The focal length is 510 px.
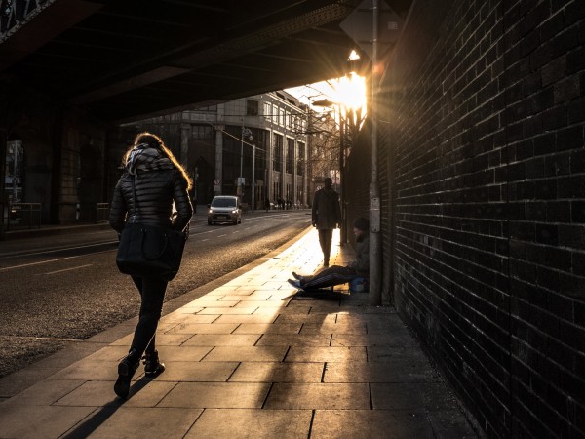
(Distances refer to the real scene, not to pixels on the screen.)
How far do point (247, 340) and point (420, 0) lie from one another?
3.50m

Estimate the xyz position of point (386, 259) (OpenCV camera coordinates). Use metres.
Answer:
(1.27, 0.55, 7.03)

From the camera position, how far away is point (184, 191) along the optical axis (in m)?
3.76

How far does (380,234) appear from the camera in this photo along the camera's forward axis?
6961mm

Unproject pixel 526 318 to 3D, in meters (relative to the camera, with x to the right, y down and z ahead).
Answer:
(0.99, 0.42, 2.24)

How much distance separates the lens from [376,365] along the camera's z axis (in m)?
4.14

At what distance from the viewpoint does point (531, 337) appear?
7.15ft

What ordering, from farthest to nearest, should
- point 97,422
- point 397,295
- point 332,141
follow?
point 332,141
point 397,295
point 97,422

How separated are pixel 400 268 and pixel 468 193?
3.02 metres

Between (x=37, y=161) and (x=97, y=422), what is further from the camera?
(x=37, y=161)

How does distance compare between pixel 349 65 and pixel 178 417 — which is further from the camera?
pixel 349 65

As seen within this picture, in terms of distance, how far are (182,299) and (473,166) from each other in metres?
5.37

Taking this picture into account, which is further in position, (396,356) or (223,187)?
(223,187)

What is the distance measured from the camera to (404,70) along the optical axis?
545 centimetres

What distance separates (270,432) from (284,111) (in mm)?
72283

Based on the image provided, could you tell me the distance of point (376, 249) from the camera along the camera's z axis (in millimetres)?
6867

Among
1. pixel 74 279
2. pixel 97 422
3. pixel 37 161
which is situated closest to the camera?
pixel 97 422

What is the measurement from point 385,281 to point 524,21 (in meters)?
5.13

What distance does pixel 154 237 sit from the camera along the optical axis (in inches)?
141

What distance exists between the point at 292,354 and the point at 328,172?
50525 millimetres

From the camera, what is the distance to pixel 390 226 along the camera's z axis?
6696mm

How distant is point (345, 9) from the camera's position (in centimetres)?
1343

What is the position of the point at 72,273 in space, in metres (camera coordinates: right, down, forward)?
(-4.47, 1.10, 10.11)
